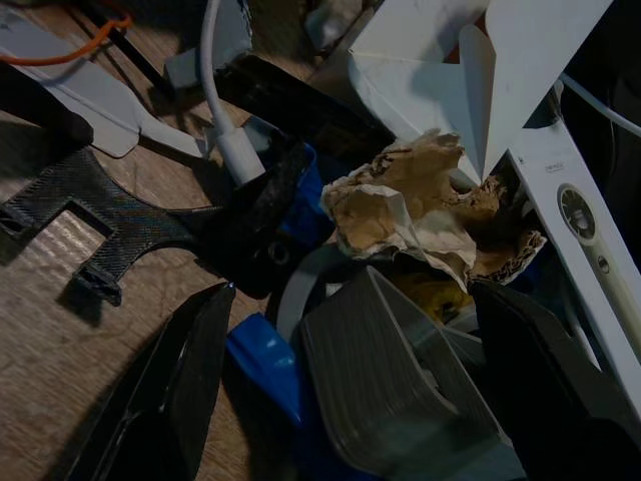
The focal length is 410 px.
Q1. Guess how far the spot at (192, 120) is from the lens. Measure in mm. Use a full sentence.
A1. The spot at (192, 120) appears at a camera distance of 142 millimetres.

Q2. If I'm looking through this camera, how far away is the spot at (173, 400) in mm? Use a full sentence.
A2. By my estimate, the spot at (173, 400) is 68 millimetres from the camera.

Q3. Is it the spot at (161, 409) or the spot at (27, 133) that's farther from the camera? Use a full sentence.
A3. Of the spot at (161, 409) and the spot at (27, 133), the more remote from the camera is the spot at (27, 133).

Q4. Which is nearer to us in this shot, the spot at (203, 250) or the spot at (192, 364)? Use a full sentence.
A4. Comparing the spot at (203, 250) with the spot at (192, 364), the nearer to the camera is the spot at (192, 364).

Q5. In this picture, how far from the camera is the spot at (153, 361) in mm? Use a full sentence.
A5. Seen from the camera, the spot at (153, 361) lies at a depth of 88 millimetres.

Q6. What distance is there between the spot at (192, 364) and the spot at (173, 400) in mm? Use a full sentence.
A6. Measured in 3D, the distance from the spot at (192, 364) to the spot at (173, 400) is 16 millimetres.

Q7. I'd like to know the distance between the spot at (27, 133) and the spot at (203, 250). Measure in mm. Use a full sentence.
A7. The vector from the spot at (27, 133) to the spot at (203, 250) has a length of 55 millimetres.

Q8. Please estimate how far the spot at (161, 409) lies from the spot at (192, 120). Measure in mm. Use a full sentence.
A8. The actual distance between the spot at (161, 409) and the spot at (192, 120) is close to 104 millimetres.

